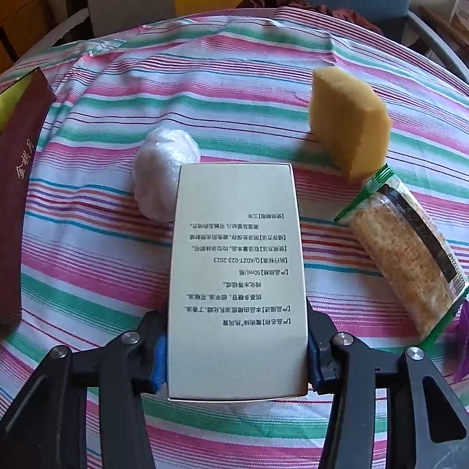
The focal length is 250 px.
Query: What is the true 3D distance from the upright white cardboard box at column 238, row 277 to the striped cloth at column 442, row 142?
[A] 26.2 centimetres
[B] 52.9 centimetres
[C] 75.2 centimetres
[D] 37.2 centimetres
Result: [A] 26.2 centimetres
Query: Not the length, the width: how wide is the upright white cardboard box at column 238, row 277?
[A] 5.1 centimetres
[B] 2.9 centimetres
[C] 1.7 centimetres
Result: [A] 5.1 centimetres
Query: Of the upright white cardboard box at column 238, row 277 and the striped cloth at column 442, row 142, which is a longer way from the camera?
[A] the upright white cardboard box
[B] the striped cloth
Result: [B] the striped cloth
